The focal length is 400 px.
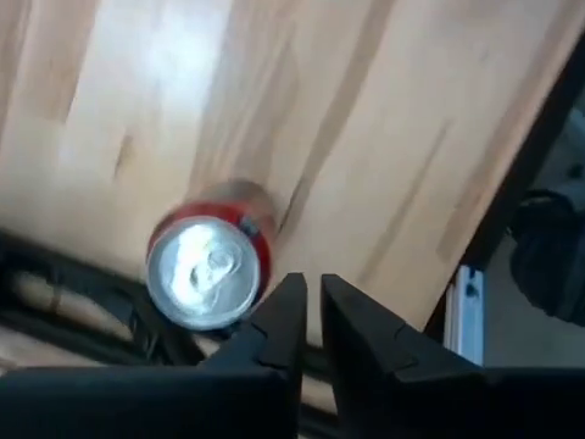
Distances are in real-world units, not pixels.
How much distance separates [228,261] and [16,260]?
0.696ft

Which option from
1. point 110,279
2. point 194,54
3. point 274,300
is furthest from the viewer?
point 110,279

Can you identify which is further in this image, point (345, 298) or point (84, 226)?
point (84, 226)

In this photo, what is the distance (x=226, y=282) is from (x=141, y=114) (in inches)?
6.32

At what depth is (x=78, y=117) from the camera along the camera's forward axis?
0.952 ft

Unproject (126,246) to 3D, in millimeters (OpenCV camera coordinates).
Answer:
(-137, 23, 317)

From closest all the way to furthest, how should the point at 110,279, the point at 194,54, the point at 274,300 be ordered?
the point at 274,300
the point at 194,54
the point at 110,279

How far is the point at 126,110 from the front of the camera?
0.288 meters

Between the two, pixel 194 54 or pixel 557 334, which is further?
pixel 557 334

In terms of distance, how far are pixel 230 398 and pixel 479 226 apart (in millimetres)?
310

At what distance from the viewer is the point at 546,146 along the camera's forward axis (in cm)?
29.1

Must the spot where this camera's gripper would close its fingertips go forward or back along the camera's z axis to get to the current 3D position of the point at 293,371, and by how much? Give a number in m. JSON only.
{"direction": "back", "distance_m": 0.047}

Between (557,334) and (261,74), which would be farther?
(557,334)

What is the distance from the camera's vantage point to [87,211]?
1.017 ft

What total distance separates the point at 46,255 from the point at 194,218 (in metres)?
0.185

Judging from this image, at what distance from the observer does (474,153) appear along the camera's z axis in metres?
0.293

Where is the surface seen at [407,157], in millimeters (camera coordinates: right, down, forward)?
(84, -45, 294)

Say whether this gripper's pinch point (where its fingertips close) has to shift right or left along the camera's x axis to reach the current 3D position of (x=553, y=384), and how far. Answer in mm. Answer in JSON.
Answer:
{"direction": "right", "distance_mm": 18}

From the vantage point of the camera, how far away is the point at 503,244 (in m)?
0.310

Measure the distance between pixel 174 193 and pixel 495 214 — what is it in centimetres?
24.6

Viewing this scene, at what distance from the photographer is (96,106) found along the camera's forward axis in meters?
0.288

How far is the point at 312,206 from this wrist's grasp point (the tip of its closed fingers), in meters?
0.199

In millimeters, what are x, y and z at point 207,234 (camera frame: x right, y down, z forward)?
(-43, 8, 200)

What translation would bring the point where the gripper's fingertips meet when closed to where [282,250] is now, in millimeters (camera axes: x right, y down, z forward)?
(-14, 5, 206)

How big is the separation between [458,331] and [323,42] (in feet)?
0.745

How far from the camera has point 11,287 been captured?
1.057 ft

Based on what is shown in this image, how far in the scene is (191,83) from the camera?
0.283m
